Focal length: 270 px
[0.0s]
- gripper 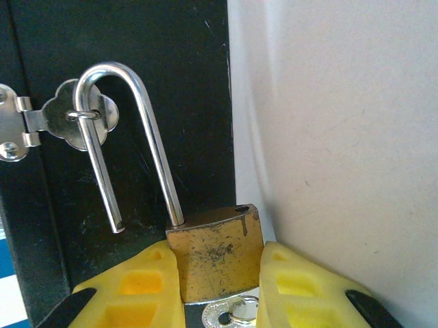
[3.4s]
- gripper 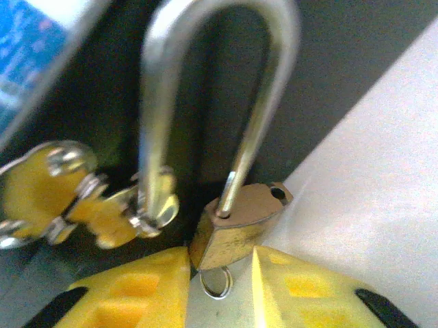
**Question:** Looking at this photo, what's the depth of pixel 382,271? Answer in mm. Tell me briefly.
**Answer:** In camera coordinates, pixel 382,271 has a depth of 80 mm.

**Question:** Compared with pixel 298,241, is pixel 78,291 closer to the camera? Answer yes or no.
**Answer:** yes

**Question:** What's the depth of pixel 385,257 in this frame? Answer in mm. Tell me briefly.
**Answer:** The range from the camera to pixel 385,257 is 80 mm.

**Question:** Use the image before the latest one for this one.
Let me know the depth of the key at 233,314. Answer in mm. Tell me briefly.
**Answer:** The scene depth at the key at 233,314 is 100 mm.

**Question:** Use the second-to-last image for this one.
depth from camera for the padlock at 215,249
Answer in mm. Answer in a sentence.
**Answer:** The padlock at 215,249 has a depth from the camera of 80 mm.

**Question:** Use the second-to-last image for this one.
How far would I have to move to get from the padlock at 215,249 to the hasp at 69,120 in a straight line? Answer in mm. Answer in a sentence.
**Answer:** Measured in 3D, the distance from the padlock at 215,249 to the hasp at 69,120 is 63 mm.

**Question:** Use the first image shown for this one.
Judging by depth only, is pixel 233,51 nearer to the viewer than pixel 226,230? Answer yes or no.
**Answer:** no

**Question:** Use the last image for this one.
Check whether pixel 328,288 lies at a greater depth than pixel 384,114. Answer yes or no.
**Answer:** no

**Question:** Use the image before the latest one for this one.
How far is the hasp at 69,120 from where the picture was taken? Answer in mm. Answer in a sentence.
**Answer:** The hasp at 69,120 has a depth from the camera of 86 mm.

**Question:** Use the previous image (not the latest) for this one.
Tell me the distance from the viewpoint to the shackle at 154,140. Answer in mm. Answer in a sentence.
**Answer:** The z-distance from the camera to the shackle at 154,140 is 81 mm.

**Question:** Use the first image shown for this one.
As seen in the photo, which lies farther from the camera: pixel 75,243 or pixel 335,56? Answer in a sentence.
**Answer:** Of the two, pixel 75,243 and pixel 335,56, the farther is pixel 75,243.

